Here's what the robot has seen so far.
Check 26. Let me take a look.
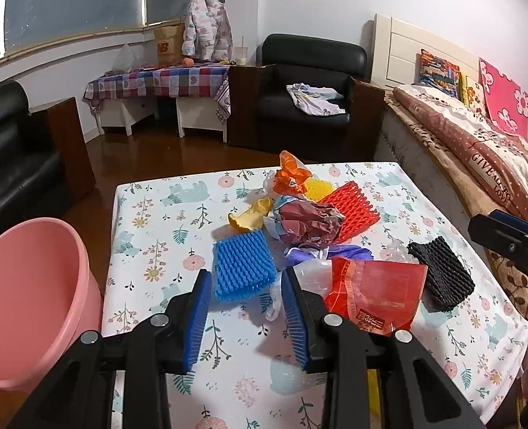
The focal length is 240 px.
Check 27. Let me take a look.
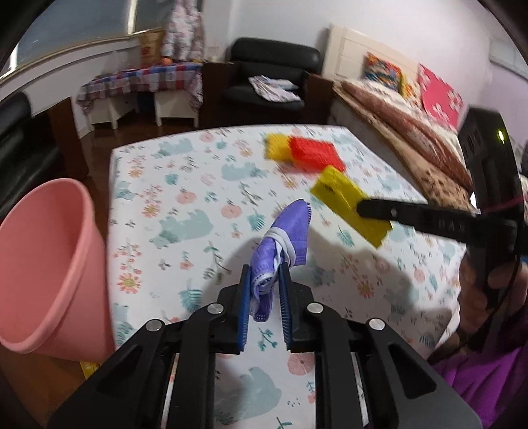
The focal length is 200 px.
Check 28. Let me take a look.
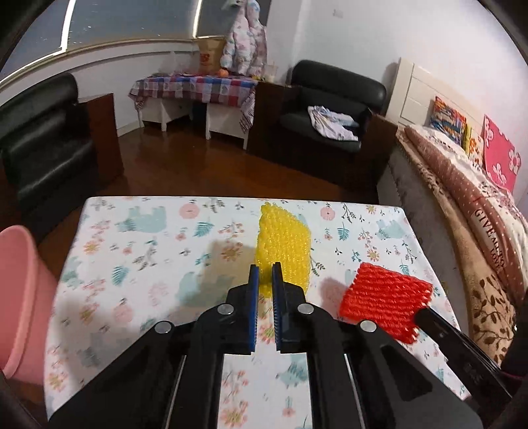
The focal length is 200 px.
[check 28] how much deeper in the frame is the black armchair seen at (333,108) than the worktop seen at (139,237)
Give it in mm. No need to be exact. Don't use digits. one thousand one hundred twenty-seven millimetres
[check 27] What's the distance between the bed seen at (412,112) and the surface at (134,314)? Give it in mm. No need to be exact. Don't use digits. one thousand twenty millimetres
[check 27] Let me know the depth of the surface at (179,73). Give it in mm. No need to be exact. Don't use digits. one thousand eighty-four millimetres
